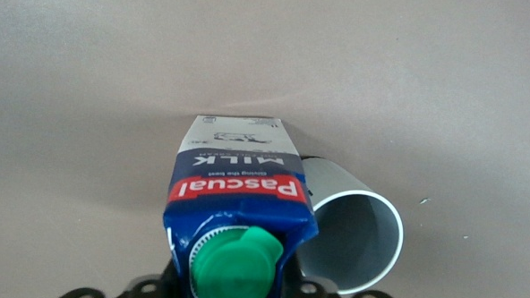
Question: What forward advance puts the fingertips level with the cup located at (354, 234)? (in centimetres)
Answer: 10.2 centimetres

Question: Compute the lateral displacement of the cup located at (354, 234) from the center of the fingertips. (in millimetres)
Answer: right: 84 millimetres

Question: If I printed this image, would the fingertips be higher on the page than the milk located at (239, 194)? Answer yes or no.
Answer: no

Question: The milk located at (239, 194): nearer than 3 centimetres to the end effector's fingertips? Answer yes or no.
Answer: no

